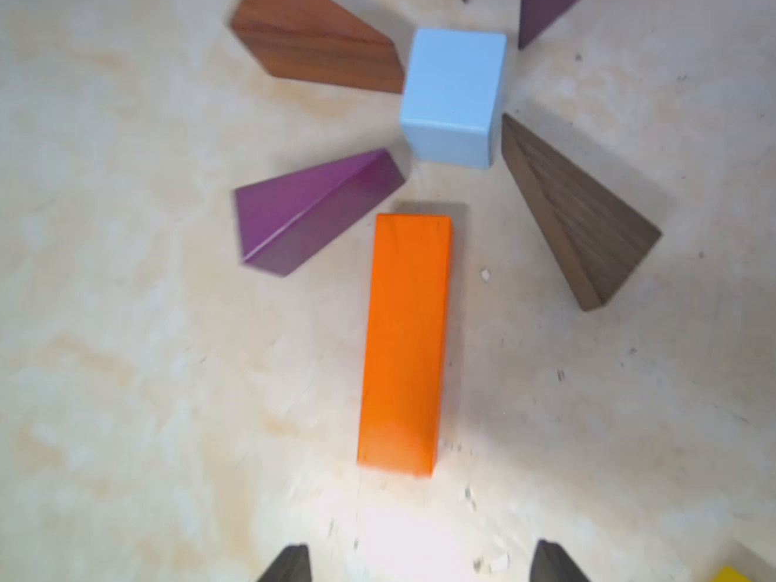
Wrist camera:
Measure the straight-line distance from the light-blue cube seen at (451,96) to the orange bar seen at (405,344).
7.5 centimetres

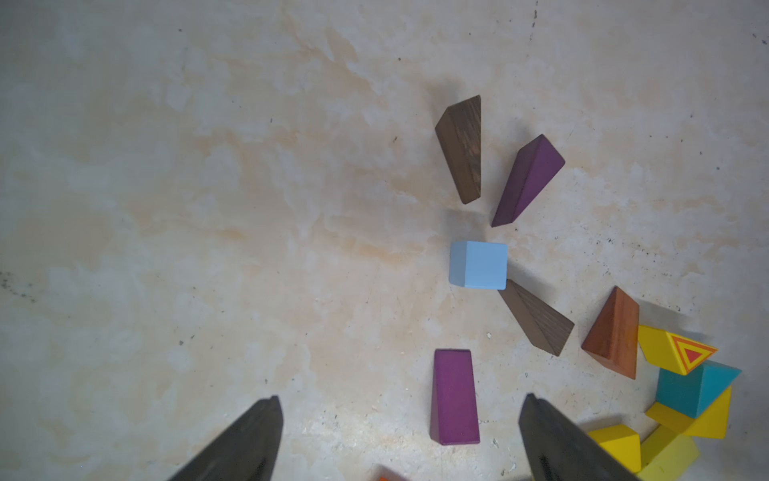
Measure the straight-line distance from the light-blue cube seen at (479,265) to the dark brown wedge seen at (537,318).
5.5 centimetres

